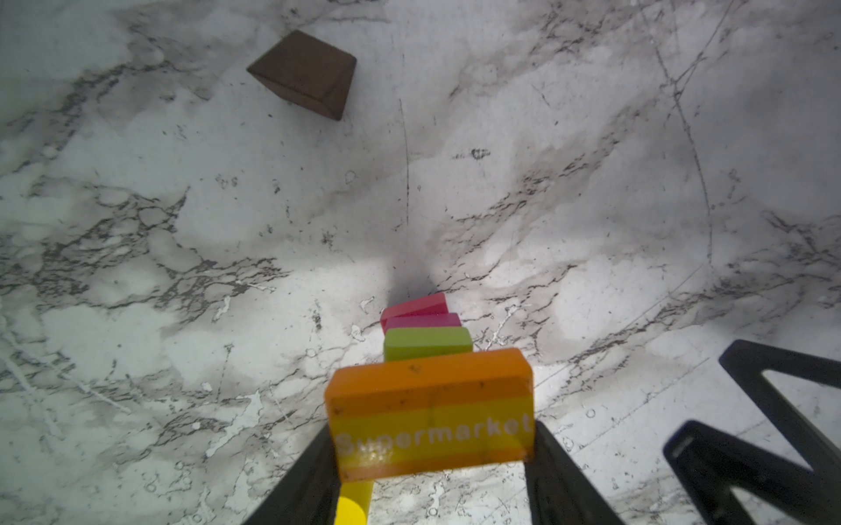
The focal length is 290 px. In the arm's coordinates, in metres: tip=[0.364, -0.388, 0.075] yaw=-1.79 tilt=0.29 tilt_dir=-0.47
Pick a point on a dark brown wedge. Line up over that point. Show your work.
Dark brown wedge: pixel (304, 72)
Where the gripper would land: (430, 439)
Offset right in the picture ≈ -0.046 m
Offset up in the picture ≈ 0.119 m
Picture right, in the arm's axes = (cos(yaw), sin(yaw)) = (cos(-1.79), sin(-1.79)) = (-0.217, -0.976)
Picture up, in the arm's axes = (-sin(yaw), cos(yaw)) = (0.976, -0.217)
Move = offset right * picture right + offset up * picture up = -0.046 * (-0.217, -0.976) + 0.119 * (0.976, -0.217) = (0.126, 0.019) m
Goal = tip + move = (0.364, -0.388) + (0.126, 0.019) = (0.490, -0.369) m
Length of the move = sqrt(0.126^2 + 0.019^2) = 0.127 m
Lined up already (within 0.02 m)? 0.127 >= 0.02, so no
